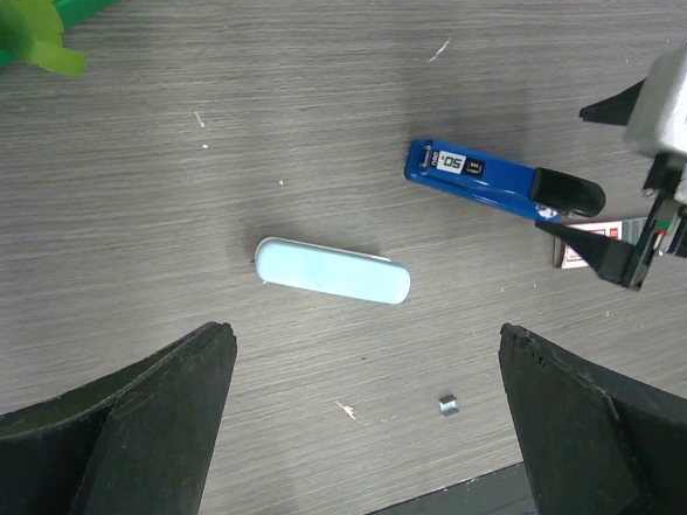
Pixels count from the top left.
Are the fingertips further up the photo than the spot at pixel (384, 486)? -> Yes.
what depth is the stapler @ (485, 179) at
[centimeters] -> 33.2 centimeters.
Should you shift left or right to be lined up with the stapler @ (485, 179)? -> Right.
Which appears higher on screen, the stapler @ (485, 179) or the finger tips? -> The stapler @ (485, 179).
